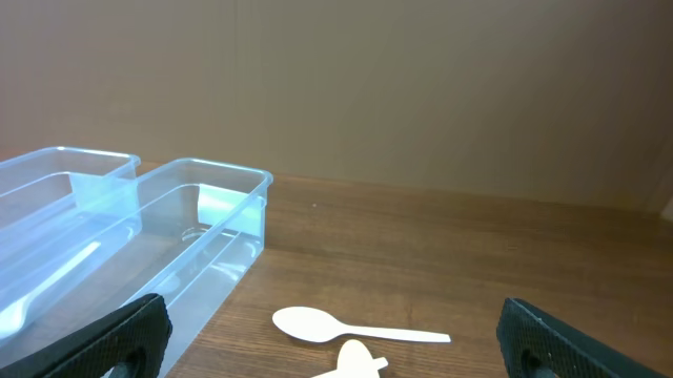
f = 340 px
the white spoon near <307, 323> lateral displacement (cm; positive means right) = -2.5
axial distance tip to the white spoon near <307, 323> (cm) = 15.9
